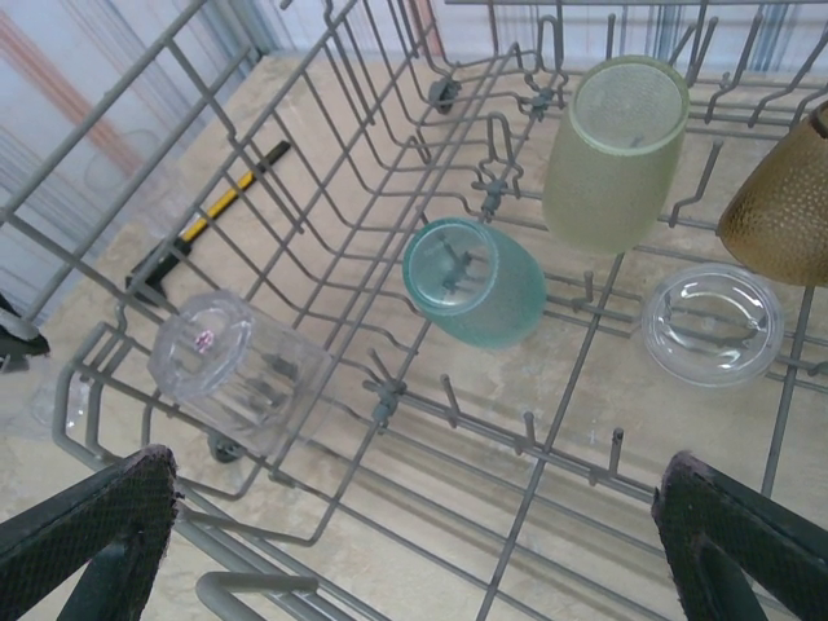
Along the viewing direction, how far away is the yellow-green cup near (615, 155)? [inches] 10.8 in
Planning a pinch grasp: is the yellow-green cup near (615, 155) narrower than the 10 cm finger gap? Yes
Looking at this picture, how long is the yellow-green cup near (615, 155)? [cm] 12.4 cm
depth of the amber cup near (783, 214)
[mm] 267 mm
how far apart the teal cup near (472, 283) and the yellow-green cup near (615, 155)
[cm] 10.4 cm
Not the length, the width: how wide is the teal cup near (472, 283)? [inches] 2.5 in
